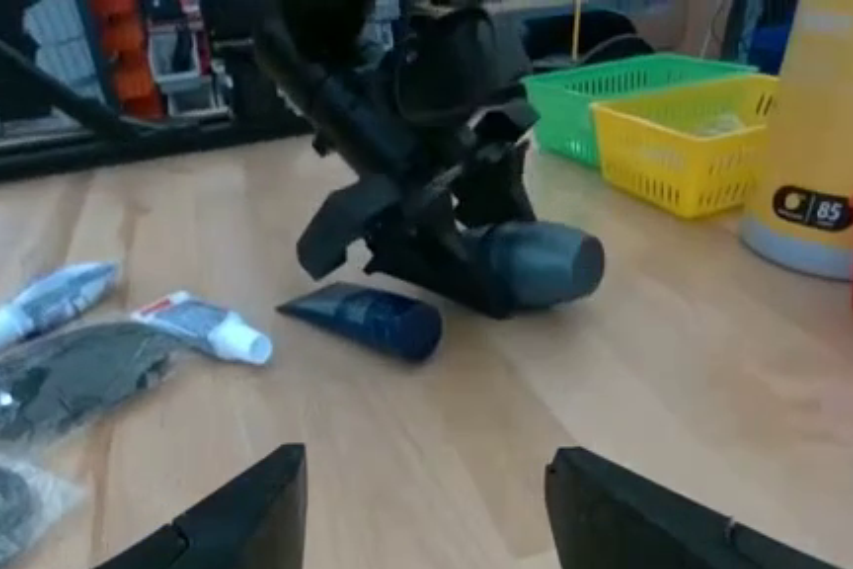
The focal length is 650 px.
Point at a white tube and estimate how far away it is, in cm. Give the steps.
Location: (198, 328)
Edges: (195, 350), (214, 304)
Size in the image = sqrt((214 - 195)**2 + (350 - 304)**2) = 50 px
Physical size ~ 2.7 cm
Distance = focal length * physical size / size in the image = 650 * 2.7 / 50 = 35.1 cm
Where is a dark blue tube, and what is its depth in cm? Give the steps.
Location: (360, 323)
Edges: (353, 340), (370, 288)
Size in the image = sqrt((370 - 353)**2 + (340 - 288)**2) = 55 px
Physical size ~ 2.9 cm
Distance = focal length * physical size / size in the image = 650 * 2.9 / 55 = 34.3 cm
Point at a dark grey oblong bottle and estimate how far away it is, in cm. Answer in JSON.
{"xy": [547, 265], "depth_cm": 32.4}
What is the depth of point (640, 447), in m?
0.260
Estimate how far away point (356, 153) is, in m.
0.333
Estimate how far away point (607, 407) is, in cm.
28.2
